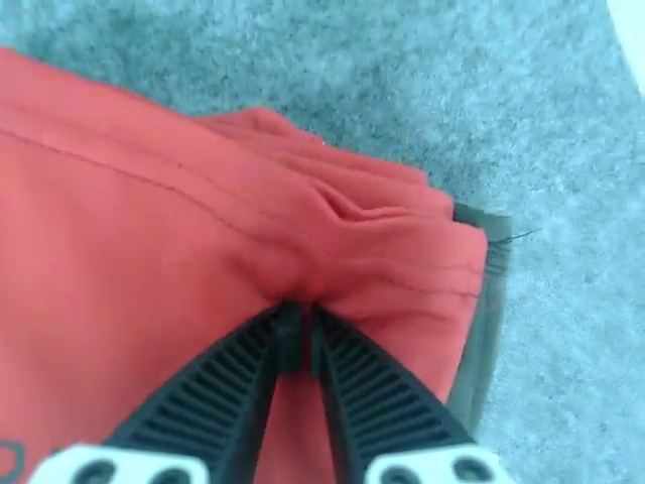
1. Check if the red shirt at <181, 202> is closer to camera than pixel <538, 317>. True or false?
true
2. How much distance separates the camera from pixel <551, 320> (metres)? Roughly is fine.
around 0.18 m
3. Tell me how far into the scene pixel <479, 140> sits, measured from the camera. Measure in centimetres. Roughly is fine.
around 17 cm
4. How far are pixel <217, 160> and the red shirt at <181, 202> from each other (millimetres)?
around 15 mm
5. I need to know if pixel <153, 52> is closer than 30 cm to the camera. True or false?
true
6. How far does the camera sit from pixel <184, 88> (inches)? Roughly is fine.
around 6 in
